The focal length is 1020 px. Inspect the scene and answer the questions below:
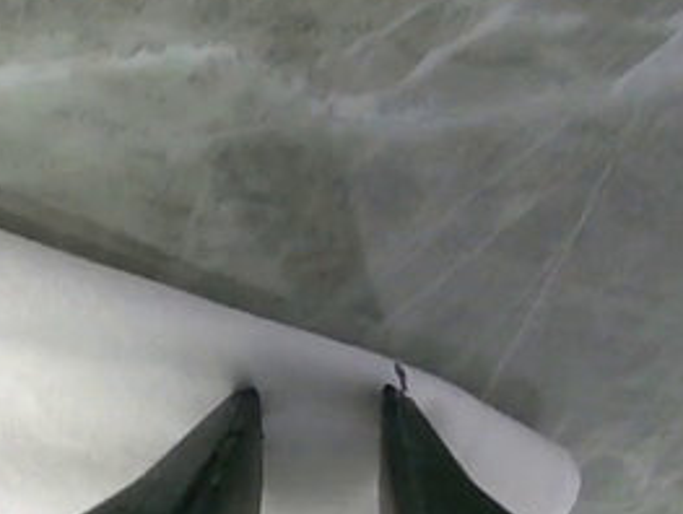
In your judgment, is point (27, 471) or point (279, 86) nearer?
point (279, 86)

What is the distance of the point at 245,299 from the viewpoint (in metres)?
0.138

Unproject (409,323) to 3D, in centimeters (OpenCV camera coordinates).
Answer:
(1.0, 1.0, 14.8)

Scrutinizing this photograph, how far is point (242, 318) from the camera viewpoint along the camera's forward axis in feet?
0.456

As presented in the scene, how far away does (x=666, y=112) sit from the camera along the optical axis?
5.27 inches

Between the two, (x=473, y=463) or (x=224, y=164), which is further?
(x=473, y=463)

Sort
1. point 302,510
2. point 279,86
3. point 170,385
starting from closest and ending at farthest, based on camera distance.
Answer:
point 279,86
point 170,385
point 302,510

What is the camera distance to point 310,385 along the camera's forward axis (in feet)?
0.486

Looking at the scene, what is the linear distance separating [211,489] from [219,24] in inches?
1.99

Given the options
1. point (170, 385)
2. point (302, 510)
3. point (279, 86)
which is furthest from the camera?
point (302, 510)

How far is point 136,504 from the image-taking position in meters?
0.100

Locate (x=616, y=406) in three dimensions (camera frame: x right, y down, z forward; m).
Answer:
(0.046, 0.025, 0.170)

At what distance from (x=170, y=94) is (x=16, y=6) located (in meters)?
0.019

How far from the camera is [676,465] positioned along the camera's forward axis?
0.184m

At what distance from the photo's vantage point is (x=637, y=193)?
14.2cm

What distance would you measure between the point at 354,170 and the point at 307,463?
52 mm

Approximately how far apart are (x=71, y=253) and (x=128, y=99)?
0.074ft

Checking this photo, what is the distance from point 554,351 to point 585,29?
0.055 m

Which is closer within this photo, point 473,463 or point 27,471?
point 27,471

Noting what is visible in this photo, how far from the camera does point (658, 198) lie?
0.143 m

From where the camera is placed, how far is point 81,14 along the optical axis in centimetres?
10.9

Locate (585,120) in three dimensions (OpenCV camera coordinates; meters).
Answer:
(0.031, -0.018, 0.132)

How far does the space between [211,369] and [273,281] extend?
16 millimetres
